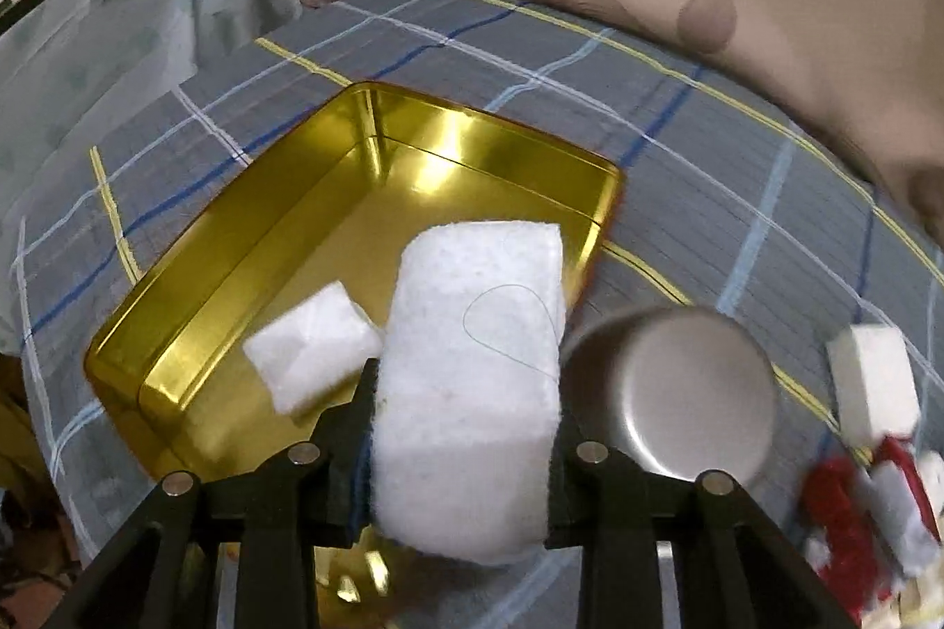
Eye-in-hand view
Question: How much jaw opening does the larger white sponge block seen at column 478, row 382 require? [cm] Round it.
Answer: Somewhere near 4 cm.

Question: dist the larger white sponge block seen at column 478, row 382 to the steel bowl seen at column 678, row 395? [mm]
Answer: Roughly 105 mm.

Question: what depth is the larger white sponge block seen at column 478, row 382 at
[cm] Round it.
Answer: The larger white sponge block seen at column 478, row 382 sits about 9 cm away.

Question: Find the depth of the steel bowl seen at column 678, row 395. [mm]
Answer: Close to 143 mm.

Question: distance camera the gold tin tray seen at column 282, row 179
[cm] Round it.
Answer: The depth is 23 cm.

